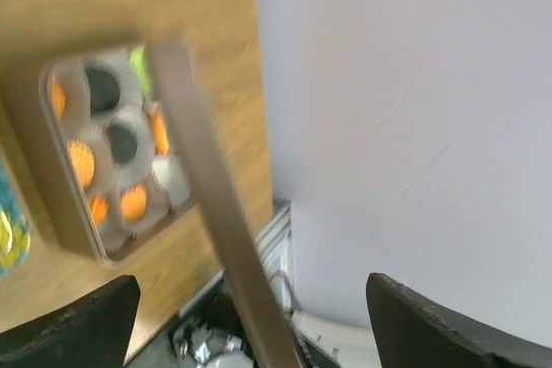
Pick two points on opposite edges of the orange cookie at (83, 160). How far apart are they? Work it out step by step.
True size ≈ 4.1 cm
Opposite edges: (76, 140), (91, 182)
Apparent size = √((91 - 76)² + (182 - 140)²) = 45 px
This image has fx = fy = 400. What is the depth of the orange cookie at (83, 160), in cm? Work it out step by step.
Depth = focal length · true size / apparent size = 400 · 4.1 / 45 = 36.4 cm
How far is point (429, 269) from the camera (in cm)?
79.1
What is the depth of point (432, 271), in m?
0.79
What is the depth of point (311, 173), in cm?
79.3
